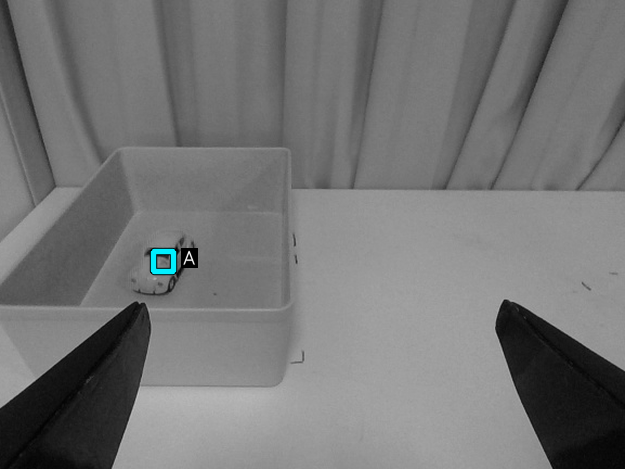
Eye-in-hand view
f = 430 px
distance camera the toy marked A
47.4cm
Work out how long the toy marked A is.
7.8cm
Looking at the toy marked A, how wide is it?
4.4cm
